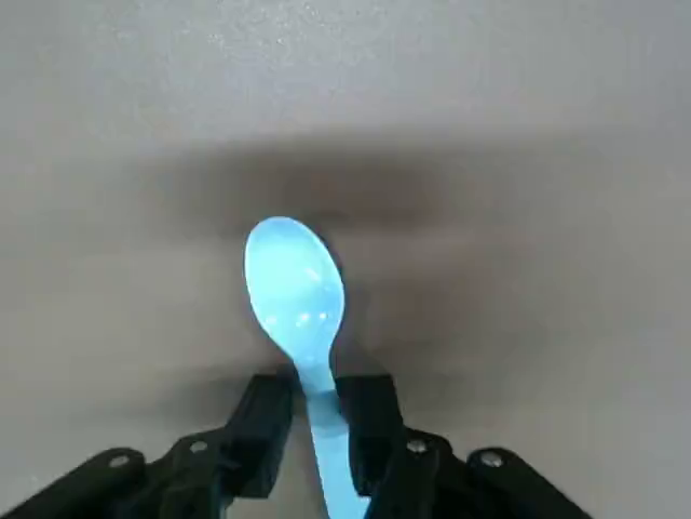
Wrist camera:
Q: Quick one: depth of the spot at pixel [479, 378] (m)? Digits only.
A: 0.158
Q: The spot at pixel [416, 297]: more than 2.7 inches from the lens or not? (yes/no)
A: yes
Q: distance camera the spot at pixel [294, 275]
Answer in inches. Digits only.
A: 5.2
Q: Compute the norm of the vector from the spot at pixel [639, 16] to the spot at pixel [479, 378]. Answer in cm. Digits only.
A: 12.5
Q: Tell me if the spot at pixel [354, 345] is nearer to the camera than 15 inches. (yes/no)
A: yes
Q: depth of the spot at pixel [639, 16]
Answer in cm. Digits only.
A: 11.7
